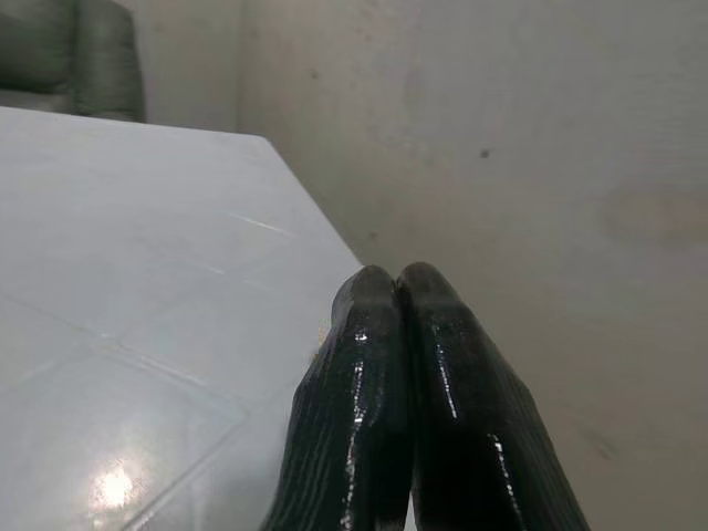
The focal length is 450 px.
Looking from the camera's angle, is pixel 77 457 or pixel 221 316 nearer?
pixel 77 457

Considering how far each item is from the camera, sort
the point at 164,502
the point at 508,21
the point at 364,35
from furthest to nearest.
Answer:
the point at 364,35, the point at 508,21, the point at 164,502

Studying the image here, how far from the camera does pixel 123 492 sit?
0.615 ft

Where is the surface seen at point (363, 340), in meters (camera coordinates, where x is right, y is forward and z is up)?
(0.002, 0.067, -0.012)

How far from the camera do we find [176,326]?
0.953 feet

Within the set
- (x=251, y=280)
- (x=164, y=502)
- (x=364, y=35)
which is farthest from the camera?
(x=364, y=35)

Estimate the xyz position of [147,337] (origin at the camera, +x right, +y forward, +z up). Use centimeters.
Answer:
(-12.6, 27.6, -4.9)

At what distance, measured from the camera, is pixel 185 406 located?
0.233 m

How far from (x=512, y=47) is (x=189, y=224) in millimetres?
370

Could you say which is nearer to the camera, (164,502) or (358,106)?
(164,502)

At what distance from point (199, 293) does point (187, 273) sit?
0.033 metres

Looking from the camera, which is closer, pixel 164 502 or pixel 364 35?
pixel 164 502

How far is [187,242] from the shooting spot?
1.324 ft

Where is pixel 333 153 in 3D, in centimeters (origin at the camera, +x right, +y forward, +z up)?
(-3.8, 90.9, 21.4)

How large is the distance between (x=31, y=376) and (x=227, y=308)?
11.9 centimetres

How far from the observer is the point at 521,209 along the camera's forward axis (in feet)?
1.461

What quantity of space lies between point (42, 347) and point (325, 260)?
0.751ft

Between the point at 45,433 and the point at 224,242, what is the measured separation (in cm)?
23.1

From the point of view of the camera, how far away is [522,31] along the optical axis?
44.2 centimetres

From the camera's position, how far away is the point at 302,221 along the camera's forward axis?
49.9 cm

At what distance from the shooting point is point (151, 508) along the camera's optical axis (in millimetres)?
183

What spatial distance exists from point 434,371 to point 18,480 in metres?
0.206

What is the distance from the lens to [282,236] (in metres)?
0.455
